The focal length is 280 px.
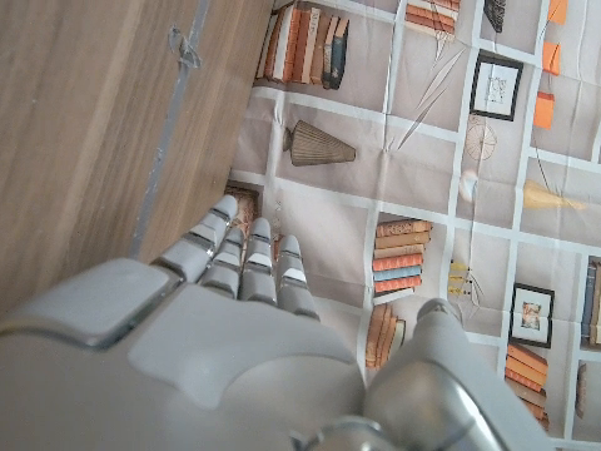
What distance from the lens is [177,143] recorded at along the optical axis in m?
0.26

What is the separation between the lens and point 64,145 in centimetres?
13.3

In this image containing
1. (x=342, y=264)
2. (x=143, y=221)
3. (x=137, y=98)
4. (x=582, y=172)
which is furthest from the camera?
(x=582, y=172)

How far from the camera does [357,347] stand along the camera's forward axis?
0.52 m

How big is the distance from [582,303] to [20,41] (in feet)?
2.79

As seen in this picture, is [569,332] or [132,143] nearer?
[132,143]

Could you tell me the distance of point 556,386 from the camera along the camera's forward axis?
0.56 metres

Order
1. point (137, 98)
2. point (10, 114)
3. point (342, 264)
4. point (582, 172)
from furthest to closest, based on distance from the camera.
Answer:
point (582, 172) → point (342, 264) → point (137, 98) → point (10, 114)

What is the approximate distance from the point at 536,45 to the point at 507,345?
0.55 metres

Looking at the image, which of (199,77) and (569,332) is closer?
(199,77)

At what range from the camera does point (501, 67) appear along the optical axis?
55.4cm

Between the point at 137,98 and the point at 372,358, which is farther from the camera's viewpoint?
the point at 372,358

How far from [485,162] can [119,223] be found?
61.3cm

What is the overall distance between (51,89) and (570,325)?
829 mm

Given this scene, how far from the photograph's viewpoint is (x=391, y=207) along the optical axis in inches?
20.76

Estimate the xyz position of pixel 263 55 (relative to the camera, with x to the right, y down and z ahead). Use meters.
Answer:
(-0.068, -0.288, 0.522)

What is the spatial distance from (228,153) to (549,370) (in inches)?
29.00

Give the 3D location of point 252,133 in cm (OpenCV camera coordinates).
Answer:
(-8.7, -15.3, 50.9)

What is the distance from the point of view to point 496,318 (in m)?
0.55

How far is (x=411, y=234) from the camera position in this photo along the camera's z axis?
0.53 m

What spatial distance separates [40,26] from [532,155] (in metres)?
0.72

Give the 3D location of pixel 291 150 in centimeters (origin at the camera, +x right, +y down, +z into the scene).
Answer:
(-1.7, -12.5, 51.1)

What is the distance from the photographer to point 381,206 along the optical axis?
1.725 ft
